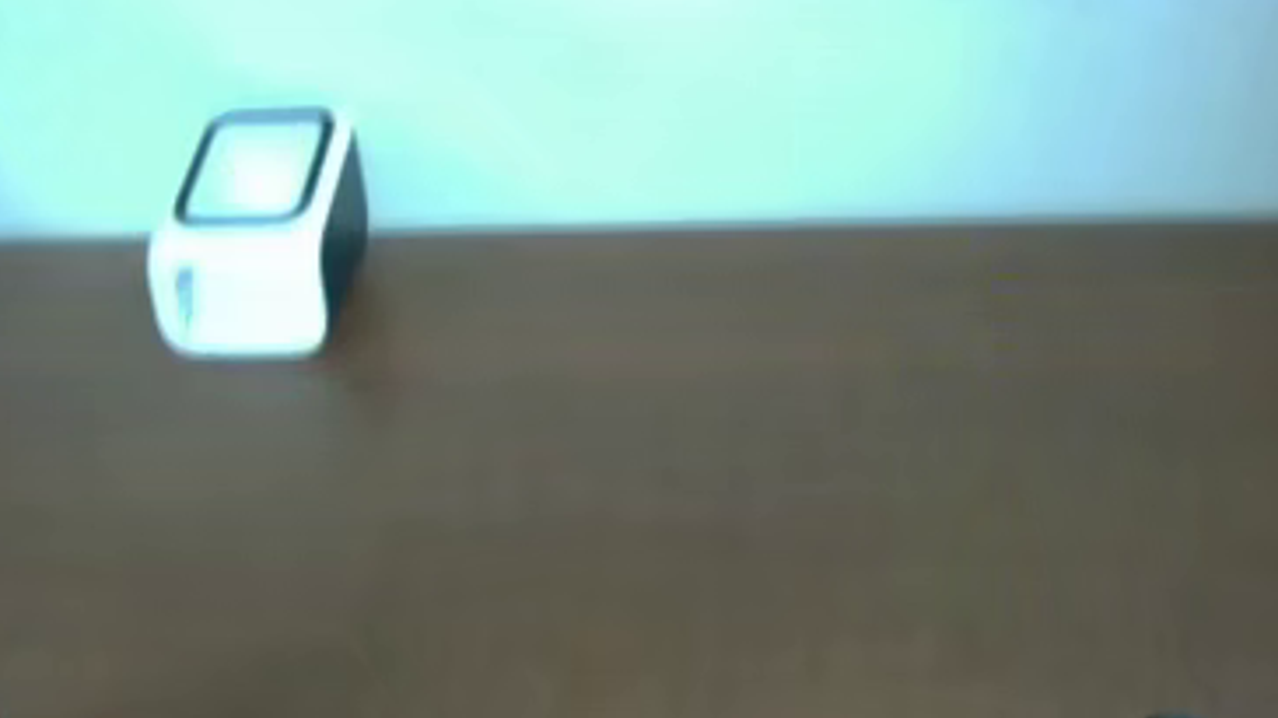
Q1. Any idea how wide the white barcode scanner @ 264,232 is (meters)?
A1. About 0.109 m, judging by the image.

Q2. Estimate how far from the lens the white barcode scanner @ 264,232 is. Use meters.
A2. Its depth is about 0.551 m.

